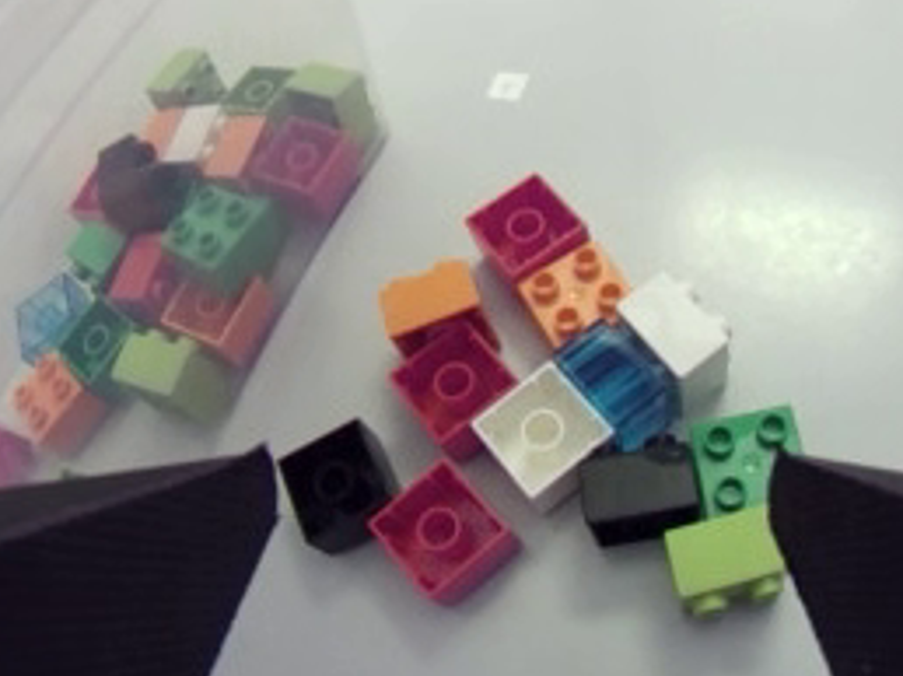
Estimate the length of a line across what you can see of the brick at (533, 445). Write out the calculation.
Physical size ~ 3.1 cm
Edges: (505, 471), (583, 400)
Apparent size = sqrt((583 - 505)**2 + (471 - 400)**2) = 105 px
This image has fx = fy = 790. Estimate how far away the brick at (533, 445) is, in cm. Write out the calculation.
Distance from the camera = focal length * physical size / apparent size = 790 * 3.1 / 105 = 23.3 cm
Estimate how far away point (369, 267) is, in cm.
30.7
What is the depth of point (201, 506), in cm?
8.2
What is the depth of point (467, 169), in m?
0.322
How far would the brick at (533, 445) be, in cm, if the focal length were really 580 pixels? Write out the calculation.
Distance from the camera = focal length * physical size / apparent size = 580 * 3.1 / 105 = 17.1 cm
